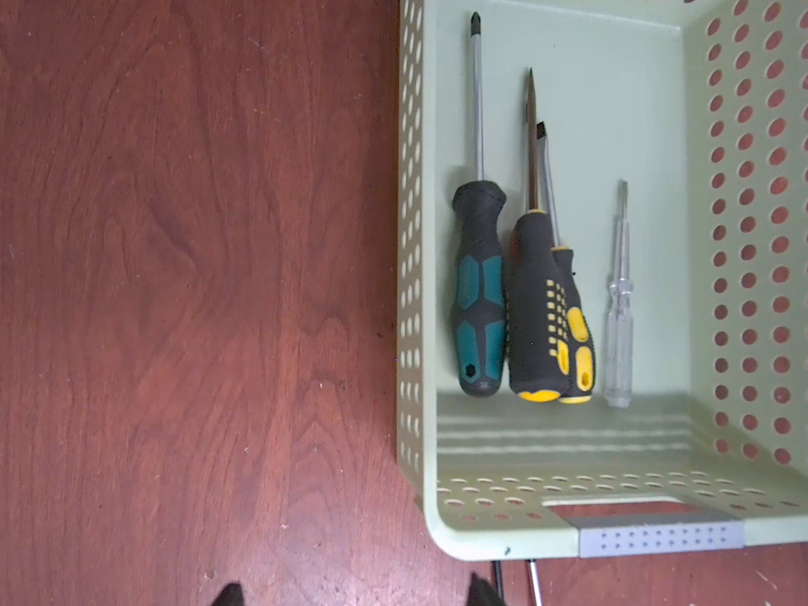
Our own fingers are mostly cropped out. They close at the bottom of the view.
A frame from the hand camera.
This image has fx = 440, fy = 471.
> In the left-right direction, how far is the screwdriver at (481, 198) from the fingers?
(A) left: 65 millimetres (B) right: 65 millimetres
(B) right: 65 millimetres
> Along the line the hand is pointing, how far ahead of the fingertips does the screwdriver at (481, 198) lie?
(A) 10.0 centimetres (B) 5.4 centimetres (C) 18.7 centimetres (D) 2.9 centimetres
(C) 18.7 centimetres
